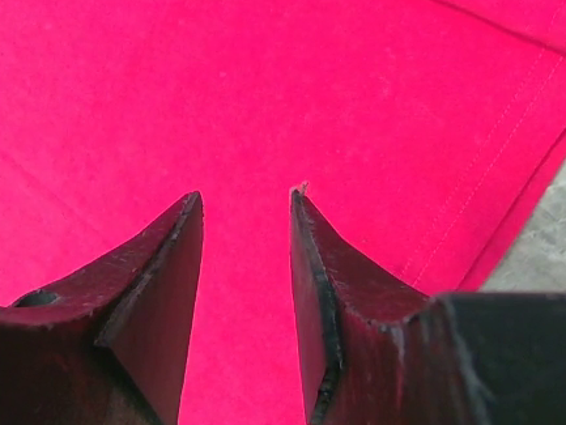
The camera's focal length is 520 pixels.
### Relative to where the hand is now, is the cloth @ (93, 26) left or right?
[A] left
[B] right
A

### How far in the gripper's pointing direction does the cloth @ (93, 26) lie beyond the fingertips?
[A] 15 cm
[B] 74 cm
[C] 43 cm
[D] 25 cm
A

